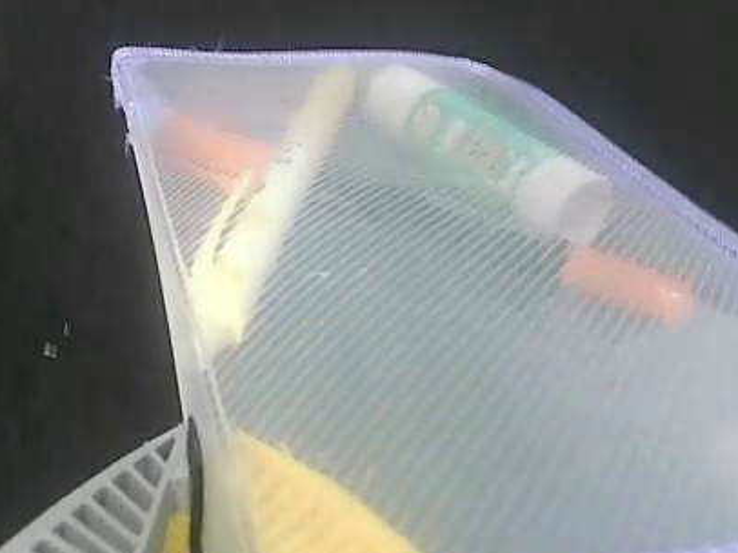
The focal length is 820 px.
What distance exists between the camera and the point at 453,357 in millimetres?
225

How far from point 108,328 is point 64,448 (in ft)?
0.123

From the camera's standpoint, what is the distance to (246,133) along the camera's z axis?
25.6 centimetres

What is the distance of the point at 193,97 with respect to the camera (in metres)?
0.252

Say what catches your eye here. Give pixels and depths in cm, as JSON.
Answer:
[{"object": "yellow pencil", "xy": [255, 215], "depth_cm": 23.9}, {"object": "green label", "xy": [482, 140], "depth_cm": 27.8}]

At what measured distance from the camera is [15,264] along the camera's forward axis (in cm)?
23.6

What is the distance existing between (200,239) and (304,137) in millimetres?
58

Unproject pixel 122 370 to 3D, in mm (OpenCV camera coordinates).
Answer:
(-74, 28, 242)

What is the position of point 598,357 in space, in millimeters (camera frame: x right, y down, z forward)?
(64, 23, 240)

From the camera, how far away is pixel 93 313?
0.241 m

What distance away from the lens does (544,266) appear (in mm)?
259

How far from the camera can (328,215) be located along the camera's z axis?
9.83 inches

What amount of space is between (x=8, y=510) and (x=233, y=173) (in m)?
0.118

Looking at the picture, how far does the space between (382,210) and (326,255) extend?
0.029 m

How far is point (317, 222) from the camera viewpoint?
0.807 feet
